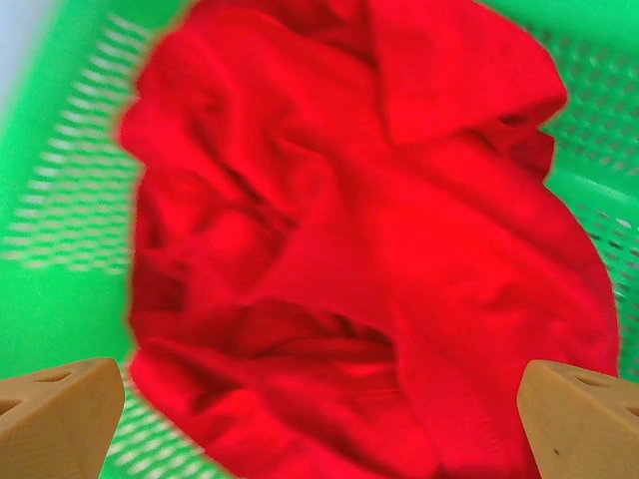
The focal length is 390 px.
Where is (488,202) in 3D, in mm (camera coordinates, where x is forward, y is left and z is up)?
(177, -78, 16)

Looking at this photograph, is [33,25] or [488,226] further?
[33,25]

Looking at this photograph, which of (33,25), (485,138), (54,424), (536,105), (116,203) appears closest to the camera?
(54,424)

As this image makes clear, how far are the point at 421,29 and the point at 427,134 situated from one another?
41 millimetres

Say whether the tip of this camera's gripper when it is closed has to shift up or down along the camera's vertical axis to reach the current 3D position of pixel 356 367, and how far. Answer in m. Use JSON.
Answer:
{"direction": "down", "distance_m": 0.022}

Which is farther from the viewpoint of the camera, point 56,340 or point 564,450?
point 56,340

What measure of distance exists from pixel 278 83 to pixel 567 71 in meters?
0.124

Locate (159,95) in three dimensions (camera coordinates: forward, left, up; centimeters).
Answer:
(18.0, 7.3, 6.5)

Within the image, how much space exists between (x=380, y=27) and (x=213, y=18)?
0.261ft

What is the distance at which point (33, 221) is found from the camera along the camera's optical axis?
18.6cm

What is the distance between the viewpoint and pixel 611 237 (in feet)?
0.706

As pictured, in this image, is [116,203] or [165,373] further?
[116,203]

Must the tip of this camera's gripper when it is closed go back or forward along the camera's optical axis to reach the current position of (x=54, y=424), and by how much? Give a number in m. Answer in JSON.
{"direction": "back", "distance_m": 0.021}

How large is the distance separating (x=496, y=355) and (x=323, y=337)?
7.5 cm

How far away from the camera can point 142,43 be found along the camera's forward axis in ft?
0.636

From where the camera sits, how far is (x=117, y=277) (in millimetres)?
240

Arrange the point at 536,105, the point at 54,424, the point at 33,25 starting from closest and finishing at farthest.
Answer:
1. the point at 54,424
2. the point at 536,105
3. the point at 33,25

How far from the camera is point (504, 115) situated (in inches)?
6.35

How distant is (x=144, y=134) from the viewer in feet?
0.584

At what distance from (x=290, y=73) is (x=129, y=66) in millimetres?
85

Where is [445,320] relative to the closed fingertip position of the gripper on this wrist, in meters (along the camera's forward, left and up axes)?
(0.078, -0.056, -0.003)

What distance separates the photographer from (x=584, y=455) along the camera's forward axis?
0.238ft

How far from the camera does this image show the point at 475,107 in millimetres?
160

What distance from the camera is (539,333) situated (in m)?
0.173

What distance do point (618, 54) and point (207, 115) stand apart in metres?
0.167

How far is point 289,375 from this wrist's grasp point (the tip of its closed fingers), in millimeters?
75

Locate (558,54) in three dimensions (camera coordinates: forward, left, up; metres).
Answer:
(0.159, -0.099, 0.075)
